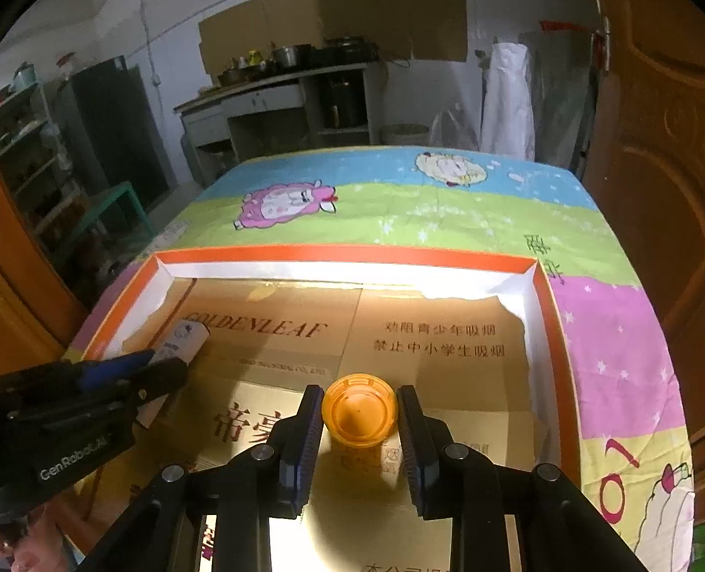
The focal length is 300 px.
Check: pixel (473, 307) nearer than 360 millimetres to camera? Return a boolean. true
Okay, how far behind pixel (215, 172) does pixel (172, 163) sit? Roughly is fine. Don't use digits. four hundred fifty-one millimetres
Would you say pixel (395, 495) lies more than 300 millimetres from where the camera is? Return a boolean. false
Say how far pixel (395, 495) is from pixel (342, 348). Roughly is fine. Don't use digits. eighty-six millimetres
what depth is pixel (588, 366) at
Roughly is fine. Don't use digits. one hundred thirty-nine millimetres
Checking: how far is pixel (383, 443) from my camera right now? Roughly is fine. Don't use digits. one hundred twenty-three millimetres
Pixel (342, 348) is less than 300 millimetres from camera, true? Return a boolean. true
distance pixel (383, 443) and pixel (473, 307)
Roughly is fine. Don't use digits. one hundred millimetres
